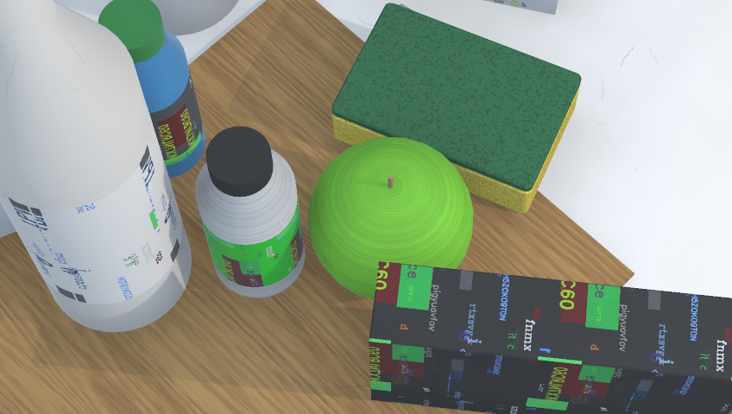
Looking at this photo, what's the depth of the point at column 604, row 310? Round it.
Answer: 69 cm from the camera.
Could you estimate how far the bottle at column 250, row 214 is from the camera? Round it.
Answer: The camera is 71 cm from the bottle at column 250, row 214.
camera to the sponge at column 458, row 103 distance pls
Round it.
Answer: It's 80 cm away.
